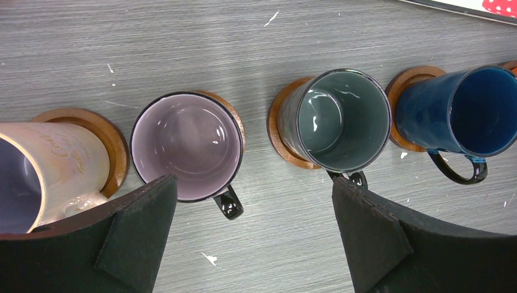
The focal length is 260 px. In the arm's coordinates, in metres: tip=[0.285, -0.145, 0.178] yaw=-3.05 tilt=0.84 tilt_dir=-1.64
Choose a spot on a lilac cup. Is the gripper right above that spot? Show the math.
Lilac cup: at (187, 144)
Spot straight below the gripper: (241, 166)
Gap right in the image ≈ -0.050 m
Gap up in the image ≈ 0.014 m
Image right, in the arm's axes = (cos(yaw), sin(yaw)) = (cos(-3.05), sin(-3.05)) = (-0.996, -0.091)
Image up, in the arm's axes = (-sin(yaw), cos(yaw)) = (0.091, -0.996)
Move = gap right × image right + gap up × image up = -0.050 × (-0.996, -0.091) + 0.014 × (0.091, -0.996) = (0.051, -0.009) m
Target = tip + move = (0.285, -0.145) + (0.051, -0.009) = (0.336, -0.154) m
Distance to move = √(0.051² + (-0.009)²) = 0.052 m
Lined up (within 0.02 m)? 0.052 ≥ 0.02, so no
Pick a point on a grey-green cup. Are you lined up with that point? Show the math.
Grey-green cup: at (335, 113)
Spot straight below the gripper: (241, 166)
Gap right in the image ≈ 0.120 m
Gap up in the image ≈ 0.050 m
Image right, in the arm's axes = (cos(yaw), sin(yaw)) = (cos(-3.05), sin(-3.05)) = (-0.996, -0.091)
Image up, in the arm's axes = (-sin(yaw), cos(yaw)) = (0.091, -0.996)
Move = gap right × image right + gap up × image up = 0.120 × (-0.996, -0.091) + 0.050 × (0.091, -0.996) = (-0.115, -0.061) m
Target = tip + move = (0.285, -0.145) + (-0.115, -0.061) = (0.170, -0.206) m
Distance to move = √((-0.115)² + (-0.061)²) = 0.130 m
Lined up (within 0.02 m)? 0.130 ≥ 0.02, so no
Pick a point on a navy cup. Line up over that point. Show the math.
Navy cup: at (433, 123)
Spot straight below the gripper: (241, 166)
Gap right in the image ≈ 0.199 m
Gap up in the image ≈ 0.037 m
Image right, in the arm's axes = (cos(yaw), sin(yaw)) = (cos(-3.05), sin(-3.05)) = (-0.996, -0.091)
Image up, in the arm's axes = (-sin(yaw), cos(yaw)) = (0.091, -0.996)
Move = gap right × image right + gap up × image up = 0.199 × (-0.996, -0.091) + 0.037 × (0.091, -0.996) = (-0.195, -0.055) m
Target = tip + move = (0.285, -0.145) + (-0.195, -0.055) = (0.090, -0.200) m
Distance to move = √((-0.195)² + (-0.055)²) = 0.203 m
Lined up to begin with (within 0.02 m)? 0.203 ≥ 0.02, so no
